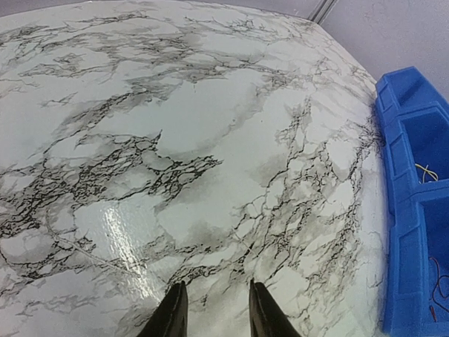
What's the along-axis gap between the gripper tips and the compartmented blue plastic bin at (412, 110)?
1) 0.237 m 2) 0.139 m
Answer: 1) 0.237 m
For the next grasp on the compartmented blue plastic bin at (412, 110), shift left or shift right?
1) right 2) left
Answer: 1) right
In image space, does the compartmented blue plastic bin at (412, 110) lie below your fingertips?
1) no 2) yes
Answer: 1) no
